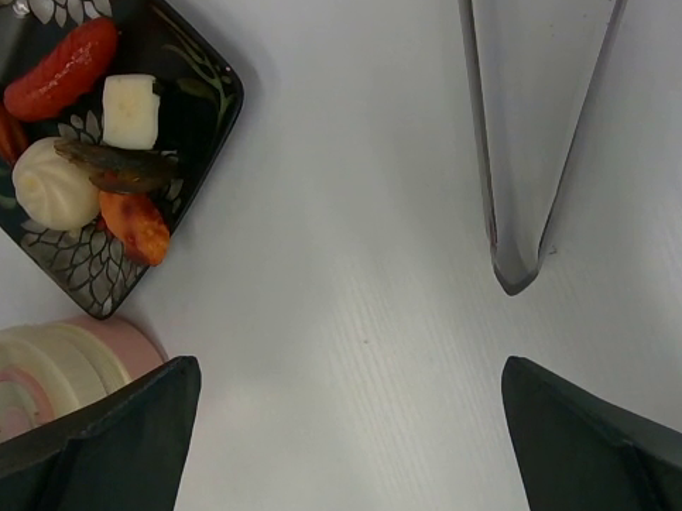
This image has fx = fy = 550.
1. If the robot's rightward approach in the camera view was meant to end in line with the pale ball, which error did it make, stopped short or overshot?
overshot
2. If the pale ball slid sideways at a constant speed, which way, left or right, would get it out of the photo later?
right
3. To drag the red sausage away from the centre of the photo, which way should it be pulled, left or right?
left
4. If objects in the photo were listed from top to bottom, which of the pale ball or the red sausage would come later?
the pale ball
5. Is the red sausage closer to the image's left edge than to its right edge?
yes
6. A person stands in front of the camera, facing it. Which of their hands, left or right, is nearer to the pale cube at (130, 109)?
right
